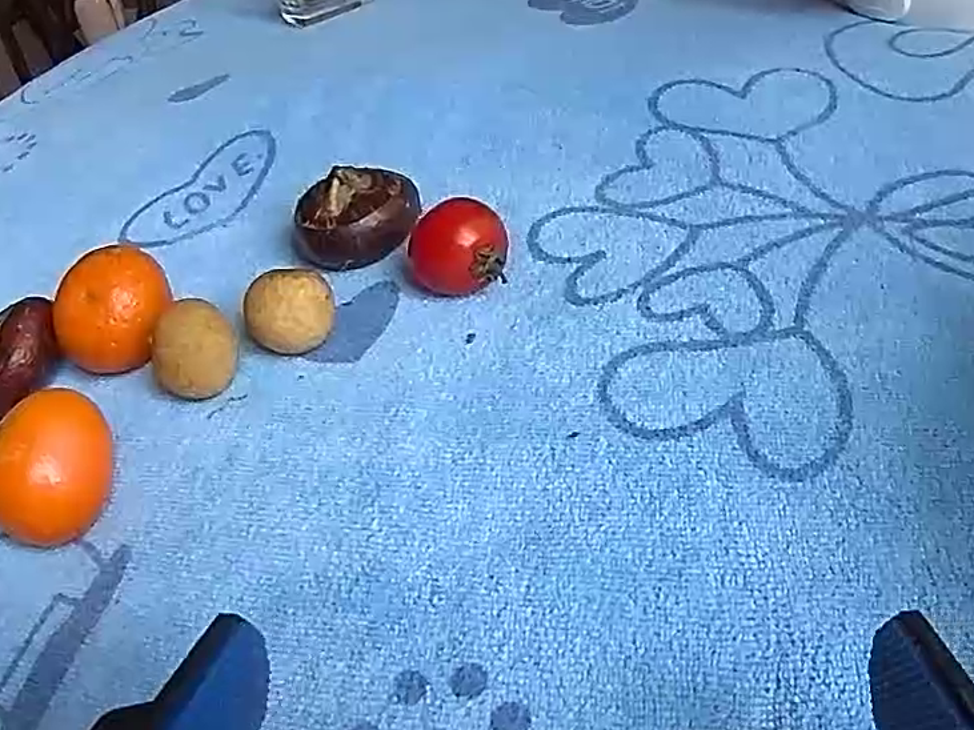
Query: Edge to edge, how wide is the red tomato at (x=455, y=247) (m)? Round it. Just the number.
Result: 0.03
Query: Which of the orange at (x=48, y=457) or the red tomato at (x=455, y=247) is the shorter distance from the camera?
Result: orange
